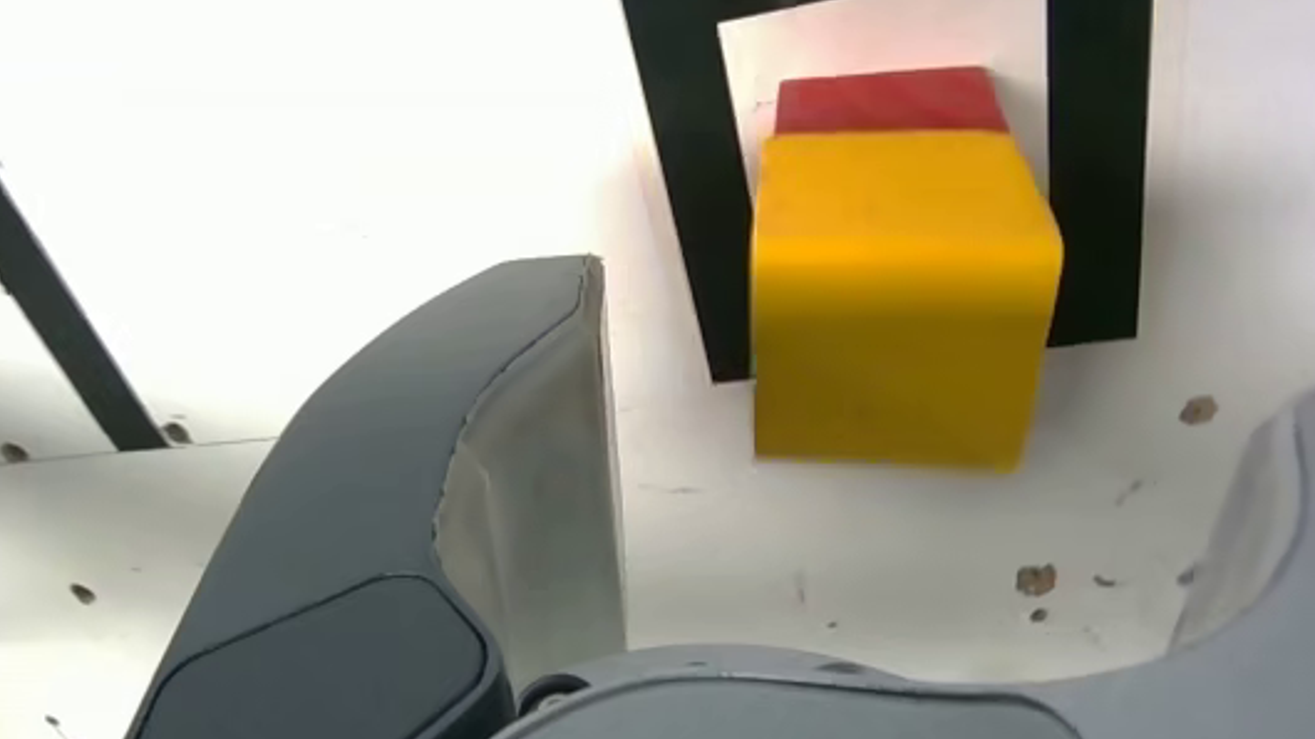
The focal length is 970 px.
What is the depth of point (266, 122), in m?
0.23
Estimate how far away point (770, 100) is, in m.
0.20
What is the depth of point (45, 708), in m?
0.40
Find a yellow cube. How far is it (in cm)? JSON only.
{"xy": [904, 244], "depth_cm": 12.8}
